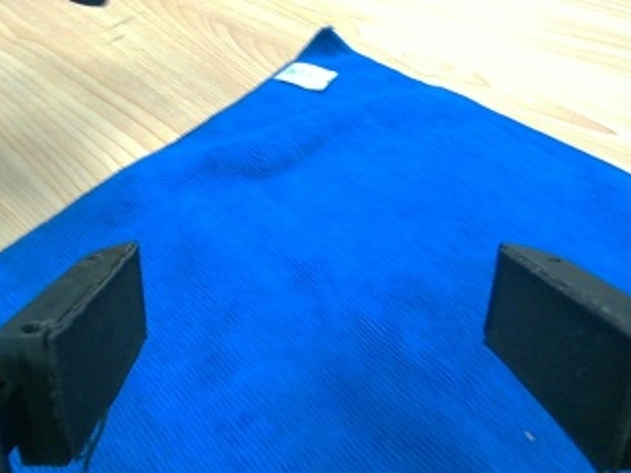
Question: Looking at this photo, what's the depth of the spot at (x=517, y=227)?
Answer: 20.5 centimeters.

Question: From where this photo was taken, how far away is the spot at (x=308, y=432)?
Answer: 15.1 centimeters.

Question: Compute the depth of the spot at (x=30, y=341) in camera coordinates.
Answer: 5.9 centimeters.

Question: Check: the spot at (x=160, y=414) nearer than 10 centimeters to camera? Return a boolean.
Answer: False

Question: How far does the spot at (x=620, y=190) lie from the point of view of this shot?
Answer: 21.6 centimeters.

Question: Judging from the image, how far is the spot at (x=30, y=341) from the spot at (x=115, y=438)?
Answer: 11.3 centimeters.

